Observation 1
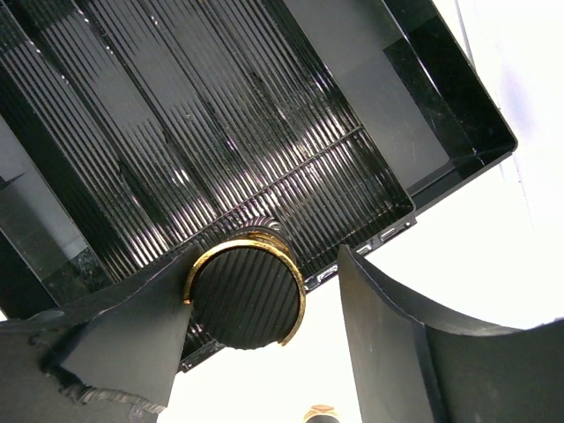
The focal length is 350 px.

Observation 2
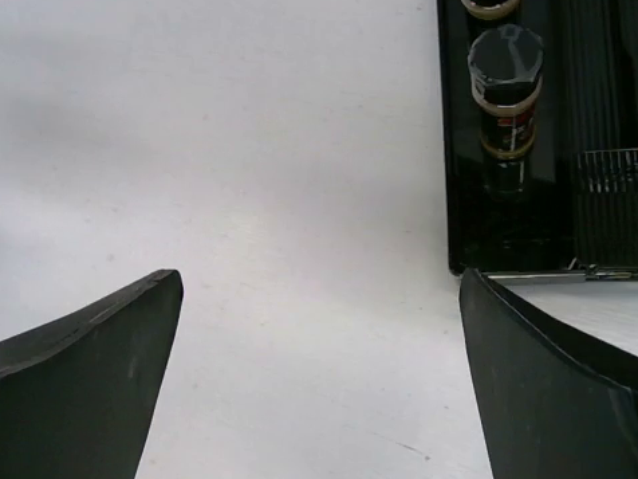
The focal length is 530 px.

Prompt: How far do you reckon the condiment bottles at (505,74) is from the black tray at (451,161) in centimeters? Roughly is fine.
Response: 11 cm

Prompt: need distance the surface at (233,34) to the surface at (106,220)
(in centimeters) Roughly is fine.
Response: 21 cm

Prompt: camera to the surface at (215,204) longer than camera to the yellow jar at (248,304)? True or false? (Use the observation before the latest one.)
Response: True

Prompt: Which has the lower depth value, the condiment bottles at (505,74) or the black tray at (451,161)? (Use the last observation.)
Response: The condiment bottles

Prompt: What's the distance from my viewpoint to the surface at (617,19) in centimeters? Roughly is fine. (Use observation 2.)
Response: 35 cm

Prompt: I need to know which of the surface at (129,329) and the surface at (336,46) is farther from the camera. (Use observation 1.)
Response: The surface at (336,46)

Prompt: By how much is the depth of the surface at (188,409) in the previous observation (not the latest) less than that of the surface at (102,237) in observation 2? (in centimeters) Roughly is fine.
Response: 18 cm

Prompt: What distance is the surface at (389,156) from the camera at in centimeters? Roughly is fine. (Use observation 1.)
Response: 29 cm

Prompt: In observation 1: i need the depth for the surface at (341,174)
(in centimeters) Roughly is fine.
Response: 29 cm

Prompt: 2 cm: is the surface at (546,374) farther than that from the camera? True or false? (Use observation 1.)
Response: True

